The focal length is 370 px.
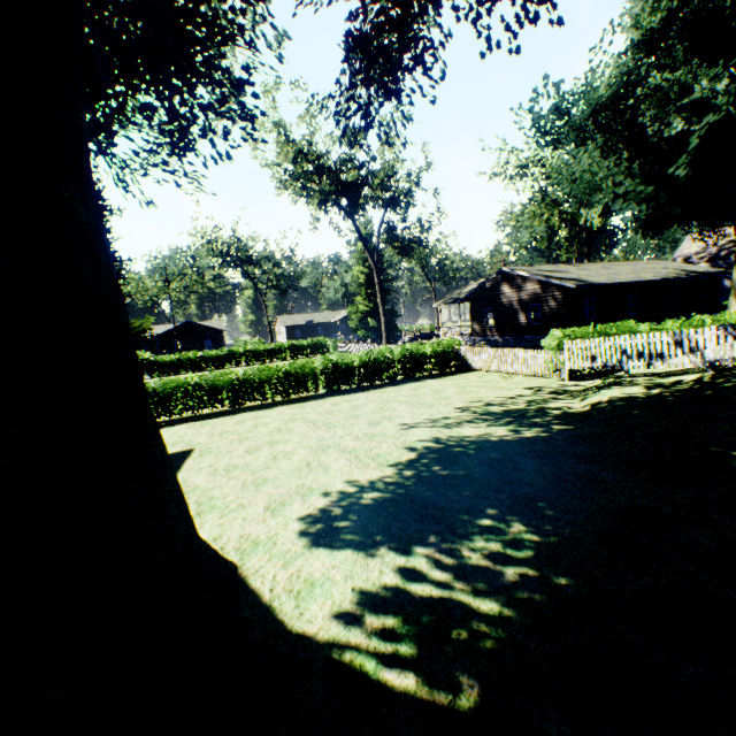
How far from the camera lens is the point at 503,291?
101ft

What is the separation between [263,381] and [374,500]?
1176 cm

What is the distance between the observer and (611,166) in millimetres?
26047

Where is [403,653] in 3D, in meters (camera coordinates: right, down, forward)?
(0.36, 2.95, 3.79)

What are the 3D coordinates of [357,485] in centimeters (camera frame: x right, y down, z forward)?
(-23, 251, 783)

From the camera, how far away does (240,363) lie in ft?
137

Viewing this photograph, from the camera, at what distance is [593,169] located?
86.3ft

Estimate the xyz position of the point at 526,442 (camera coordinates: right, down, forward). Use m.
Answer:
(4.02, 1.89, 9.36)

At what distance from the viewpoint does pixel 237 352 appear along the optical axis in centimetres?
4075

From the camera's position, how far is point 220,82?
7.77 metres

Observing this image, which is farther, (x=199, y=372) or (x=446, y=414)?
(x=199, y=372)

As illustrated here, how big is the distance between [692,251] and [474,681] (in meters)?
68.8

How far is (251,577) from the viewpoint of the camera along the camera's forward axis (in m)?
5.21

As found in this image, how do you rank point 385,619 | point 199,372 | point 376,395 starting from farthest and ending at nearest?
point 199,372 → point 376,395 → point 385,619

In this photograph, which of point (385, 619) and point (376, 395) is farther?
point (376, 395)

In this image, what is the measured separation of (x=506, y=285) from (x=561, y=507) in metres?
27.1

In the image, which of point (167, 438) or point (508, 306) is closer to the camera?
point (167, 438)

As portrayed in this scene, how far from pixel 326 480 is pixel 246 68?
8.57m

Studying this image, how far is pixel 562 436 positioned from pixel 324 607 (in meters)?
7.57

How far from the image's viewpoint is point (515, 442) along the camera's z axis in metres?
9.44

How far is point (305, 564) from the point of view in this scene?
540 centimetres

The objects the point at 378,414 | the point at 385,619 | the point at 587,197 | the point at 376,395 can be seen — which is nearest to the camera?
the point at 385,619

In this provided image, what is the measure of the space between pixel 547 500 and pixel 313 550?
411cm
